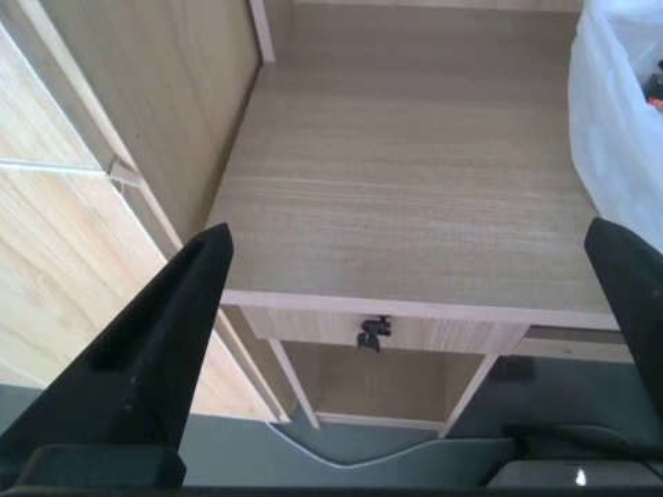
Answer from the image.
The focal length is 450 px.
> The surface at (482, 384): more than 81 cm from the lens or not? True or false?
True.
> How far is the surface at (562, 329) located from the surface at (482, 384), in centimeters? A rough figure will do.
68 cm.
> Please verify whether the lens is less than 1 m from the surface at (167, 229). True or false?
True.
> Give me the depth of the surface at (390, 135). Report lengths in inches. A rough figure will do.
20 in.
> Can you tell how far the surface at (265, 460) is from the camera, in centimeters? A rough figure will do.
99 cm.
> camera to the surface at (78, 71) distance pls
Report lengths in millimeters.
295 mm.
